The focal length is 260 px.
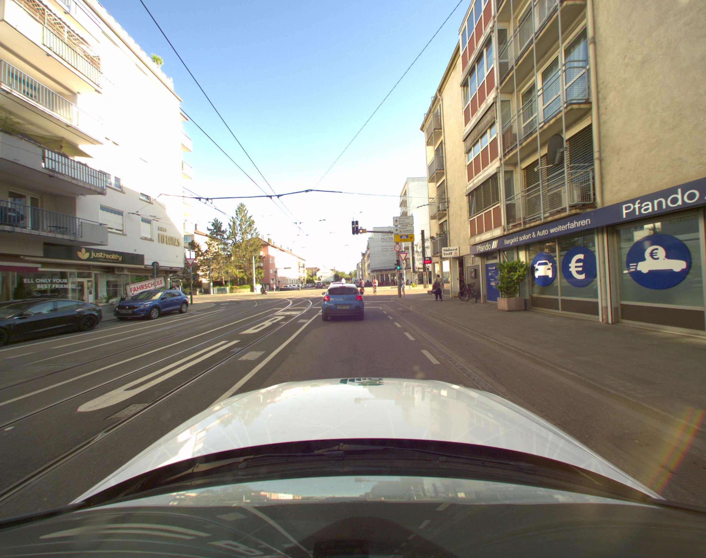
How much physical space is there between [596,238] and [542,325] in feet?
8.68

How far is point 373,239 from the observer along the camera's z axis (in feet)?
240

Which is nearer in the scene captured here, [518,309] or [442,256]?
[518,309]

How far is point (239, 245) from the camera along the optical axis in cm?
6173

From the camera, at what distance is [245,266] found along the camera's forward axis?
59.6 meters

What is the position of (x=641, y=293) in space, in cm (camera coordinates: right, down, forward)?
(653, 36, 608)

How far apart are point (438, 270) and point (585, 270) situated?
40.7 feet

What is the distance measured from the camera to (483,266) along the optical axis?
1324 centimetres

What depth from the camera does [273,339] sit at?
7361 millimetres

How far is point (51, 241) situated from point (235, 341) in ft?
43.8

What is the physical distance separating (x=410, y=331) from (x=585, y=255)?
17.6ft

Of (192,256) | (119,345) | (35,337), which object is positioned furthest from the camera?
(192,256)

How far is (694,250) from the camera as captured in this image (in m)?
5.10

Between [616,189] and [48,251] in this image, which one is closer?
[616,189]

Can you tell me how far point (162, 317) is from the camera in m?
15.1

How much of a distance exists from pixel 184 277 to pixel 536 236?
211 ft

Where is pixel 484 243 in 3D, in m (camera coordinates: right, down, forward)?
(5.78, -1.54, 12.06)

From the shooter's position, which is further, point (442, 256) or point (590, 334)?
point (442, 256)

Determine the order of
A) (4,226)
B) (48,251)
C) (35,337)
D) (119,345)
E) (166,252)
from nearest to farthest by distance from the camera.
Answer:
(119,345) < (35,337) < (4,226) < (48,251) < (166,252)

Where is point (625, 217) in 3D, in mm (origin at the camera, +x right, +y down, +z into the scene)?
(5904, -1307, 5828)

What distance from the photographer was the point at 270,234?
2070cm

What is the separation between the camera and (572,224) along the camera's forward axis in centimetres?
723

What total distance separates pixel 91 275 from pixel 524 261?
2349 cm
